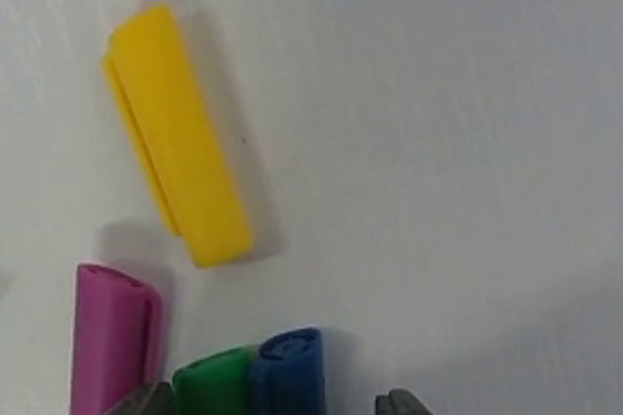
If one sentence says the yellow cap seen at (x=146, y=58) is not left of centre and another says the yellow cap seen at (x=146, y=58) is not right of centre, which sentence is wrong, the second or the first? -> the first
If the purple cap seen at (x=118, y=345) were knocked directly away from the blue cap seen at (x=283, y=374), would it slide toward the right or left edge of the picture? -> left
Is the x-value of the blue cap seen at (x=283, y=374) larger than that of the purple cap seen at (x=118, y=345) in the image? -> yes
